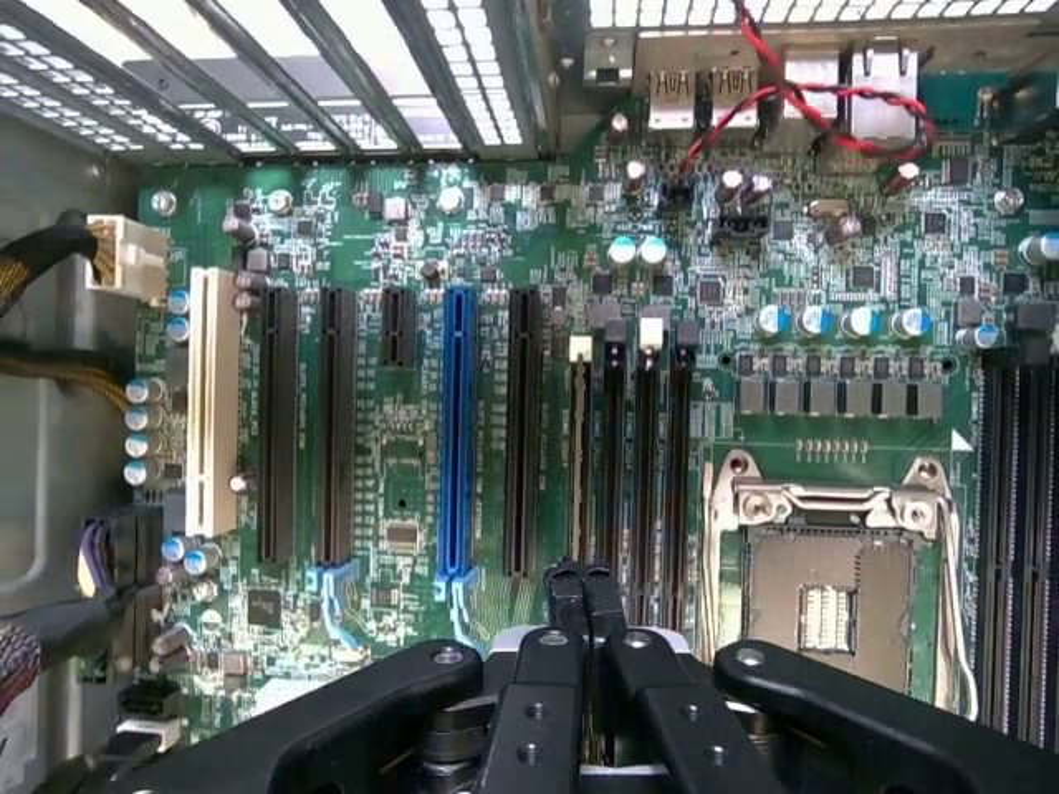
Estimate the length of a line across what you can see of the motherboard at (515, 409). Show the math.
Real size ≈ 27.2 cm
Edges: (128, 423), (983, 394)
Size in the image = √((983 - 128)² + (423 - 394)²) = 855 px
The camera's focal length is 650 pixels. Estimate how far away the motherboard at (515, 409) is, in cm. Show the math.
Distance = focal length × real size / size in the image = 650 × 27.2 / 855 = 20.7 cm
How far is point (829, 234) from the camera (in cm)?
19.7
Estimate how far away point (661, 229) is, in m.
0.206
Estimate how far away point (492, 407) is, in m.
0.212
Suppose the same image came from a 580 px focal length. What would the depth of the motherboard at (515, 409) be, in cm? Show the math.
Distance = focal length × real size / size in the image = 580 × 27.2 / 855 = 18.5 cm
